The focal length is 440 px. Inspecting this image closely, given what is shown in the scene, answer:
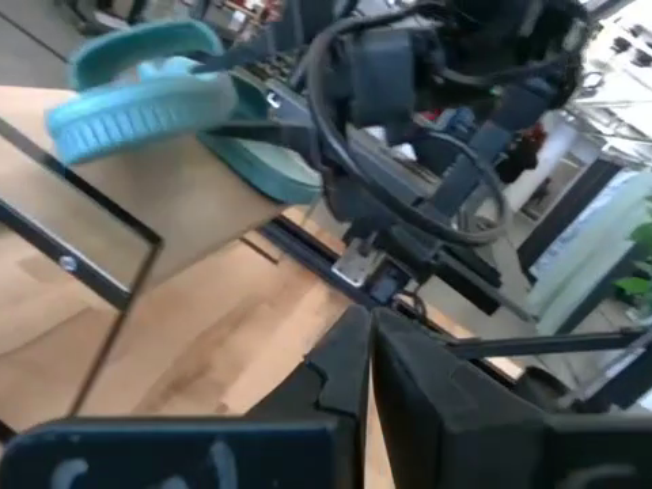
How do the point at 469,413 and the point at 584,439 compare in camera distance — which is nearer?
the point at 584,439

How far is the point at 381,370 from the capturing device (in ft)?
0.29

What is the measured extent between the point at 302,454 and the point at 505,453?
0.02m

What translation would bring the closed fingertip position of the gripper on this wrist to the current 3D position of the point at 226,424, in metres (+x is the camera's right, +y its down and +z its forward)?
(-0.019, -0.006, -0.074)

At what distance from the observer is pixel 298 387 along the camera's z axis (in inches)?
2.57

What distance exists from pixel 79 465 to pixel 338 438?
0.069 feet

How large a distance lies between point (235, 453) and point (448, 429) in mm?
32

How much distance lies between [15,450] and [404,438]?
0.06m

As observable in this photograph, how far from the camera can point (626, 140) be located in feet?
10.02

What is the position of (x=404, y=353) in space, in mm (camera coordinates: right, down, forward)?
(14, 19, 77)

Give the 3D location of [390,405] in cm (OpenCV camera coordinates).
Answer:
(1.2, 3.0, 8.3)

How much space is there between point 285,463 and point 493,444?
2.2 centimetres

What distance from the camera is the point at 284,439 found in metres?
0.03

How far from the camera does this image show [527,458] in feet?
0.12

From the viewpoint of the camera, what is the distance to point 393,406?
8.0 cm

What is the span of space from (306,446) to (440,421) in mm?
30

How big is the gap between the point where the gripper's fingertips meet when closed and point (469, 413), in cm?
5.3

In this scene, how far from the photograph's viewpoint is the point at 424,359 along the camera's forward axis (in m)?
0.07

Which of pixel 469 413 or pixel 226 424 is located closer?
pixel 226 424

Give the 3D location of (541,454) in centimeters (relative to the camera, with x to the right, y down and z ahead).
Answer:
(1.8, 1.7, 3.6)

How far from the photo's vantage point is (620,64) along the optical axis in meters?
2.96

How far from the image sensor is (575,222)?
3033 millimetres
